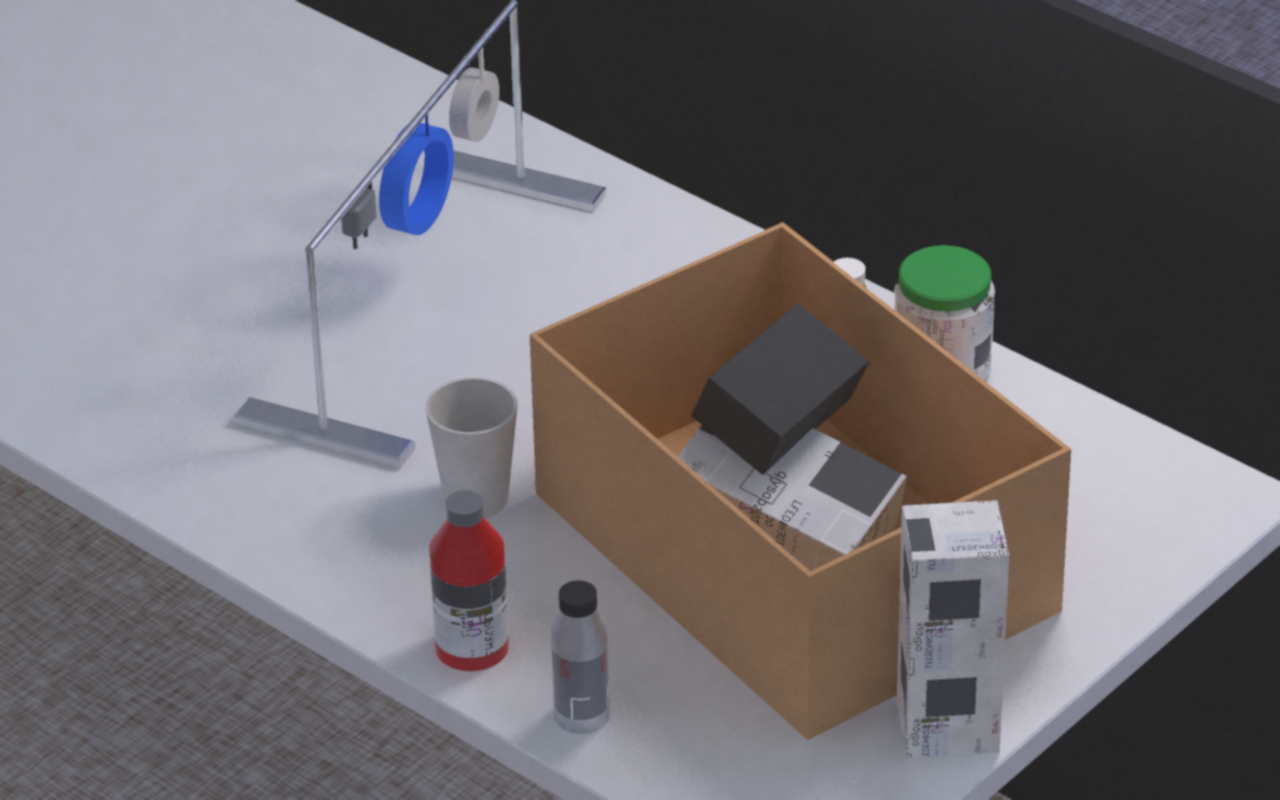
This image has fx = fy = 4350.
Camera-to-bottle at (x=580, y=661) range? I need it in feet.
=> Around 11.1ft.
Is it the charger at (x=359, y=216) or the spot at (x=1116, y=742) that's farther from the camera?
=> The spot at (x=1116, y=742).
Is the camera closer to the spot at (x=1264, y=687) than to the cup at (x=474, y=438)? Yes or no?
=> no
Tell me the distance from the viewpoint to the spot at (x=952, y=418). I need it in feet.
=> Estimated at 11.7ft.
